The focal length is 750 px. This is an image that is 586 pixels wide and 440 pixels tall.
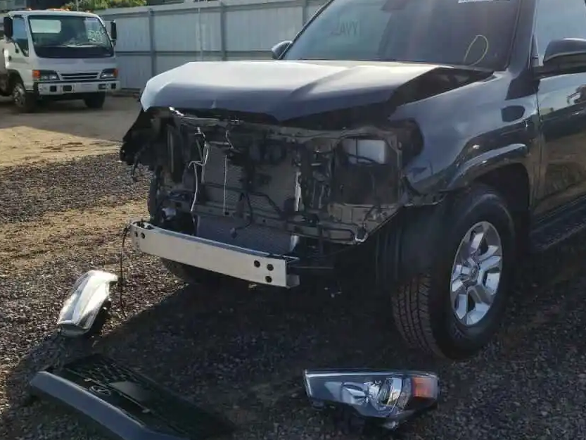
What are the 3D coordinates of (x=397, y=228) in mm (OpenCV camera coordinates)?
(484, 39, 3439)

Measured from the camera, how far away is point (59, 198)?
781 cm

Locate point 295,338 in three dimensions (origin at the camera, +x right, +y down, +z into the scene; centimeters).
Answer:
(2, 65, 412)

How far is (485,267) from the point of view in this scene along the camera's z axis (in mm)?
3893

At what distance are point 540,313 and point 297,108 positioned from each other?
2140mm

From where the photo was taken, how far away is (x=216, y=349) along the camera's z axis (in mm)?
3988

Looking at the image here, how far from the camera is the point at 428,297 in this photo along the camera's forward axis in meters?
3.49

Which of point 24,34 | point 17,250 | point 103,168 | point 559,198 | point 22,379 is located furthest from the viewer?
point 24,34

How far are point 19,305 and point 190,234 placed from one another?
1.33 metres

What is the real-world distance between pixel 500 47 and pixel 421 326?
1643 mm

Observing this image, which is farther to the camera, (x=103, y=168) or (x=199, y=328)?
(x=103, y=168)

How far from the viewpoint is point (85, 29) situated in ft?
57.4

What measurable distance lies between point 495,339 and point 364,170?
1406 millimetres

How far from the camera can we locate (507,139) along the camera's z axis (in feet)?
12.4

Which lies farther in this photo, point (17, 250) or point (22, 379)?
point (17, 250)

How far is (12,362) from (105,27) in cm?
1578

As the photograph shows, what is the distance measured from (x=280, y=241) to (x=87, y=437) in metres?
1.24

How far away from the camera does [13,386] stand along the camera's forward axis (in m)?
3.63

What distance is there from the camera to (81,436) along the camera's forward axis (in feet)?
10.3

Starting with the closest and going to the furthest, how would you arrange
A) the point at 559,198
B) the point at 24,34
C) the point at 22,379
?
the point at 22,379 < the point at 559,198 < the point at 24,34

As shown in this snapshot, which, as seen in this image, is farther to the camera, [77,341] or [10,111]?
[10,111]

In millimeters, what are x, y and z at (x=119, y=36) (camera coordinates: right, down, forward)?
(-5202, -5515, 22781)

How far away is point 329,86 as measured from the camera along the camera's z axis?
3.38 metres
